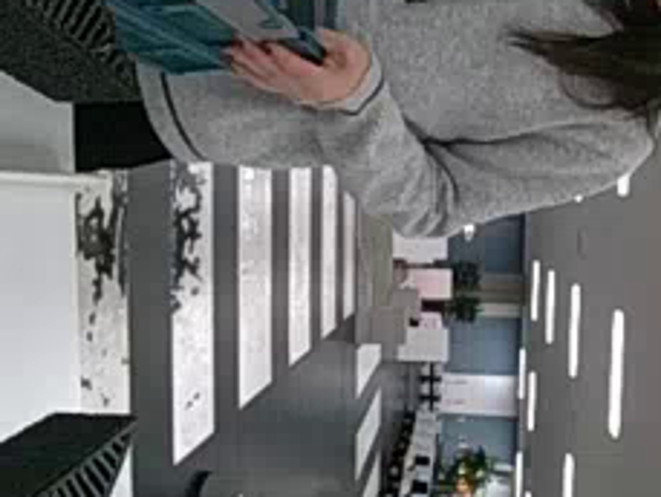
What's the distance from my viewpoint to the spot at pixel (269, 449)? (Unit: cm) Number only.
377.4

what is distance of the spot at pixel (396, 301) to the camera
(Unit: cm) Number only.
793.5

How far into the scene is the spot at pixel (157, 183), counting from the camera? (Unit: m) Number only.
2.358

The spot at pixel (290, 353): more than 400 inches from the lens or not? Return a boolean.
false

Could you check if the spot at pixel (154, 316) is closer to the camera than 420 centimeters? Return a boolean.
true

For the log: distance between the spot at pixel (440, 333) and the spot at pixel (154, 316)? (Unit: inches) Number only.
371.8

